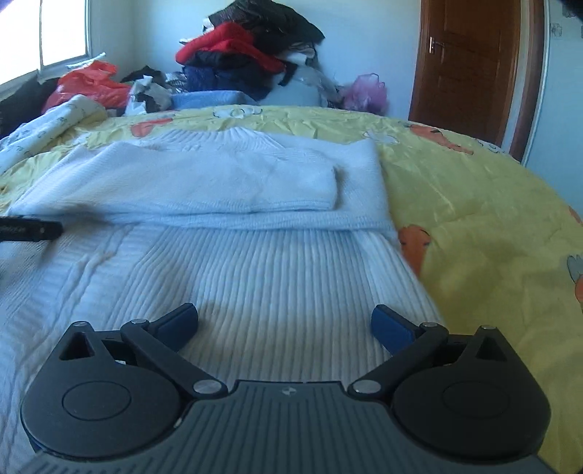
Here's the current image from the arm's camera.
[request] Is the surface at 345,52 less than 800 millimeters from the camera? Write 1 for yes and 0 for no.
[reply] 0
[request] camera to the surface at 173,164 distance pls
[reply] 263 millimeters
[request] For the surface at 333,42 and the surface at 385,243, whose distance to the camera is larger?
[reply] The surface at 333,42
[request] Depth to the surface at 487,121, please.
[reply] 1611 millimeters
[request] Camera-to-surface at 262,203 range?
[reply] 203 millimeters
[request] Judging from the image, how far is the surface at 173,164 from the surface at 385,243?
[reply] 225 millimeters
[request] Tell me how far into the scene the surface at 305,315 sits, measured from the camera.
[reply] 143 millimeters
